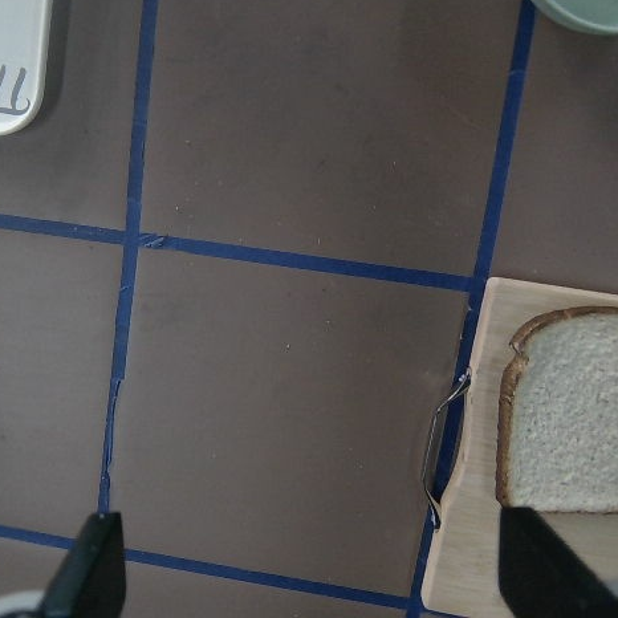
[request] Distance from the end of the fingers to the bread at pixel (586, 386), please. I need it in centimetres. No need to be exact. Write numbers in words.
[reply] Twenty-nine centimetres
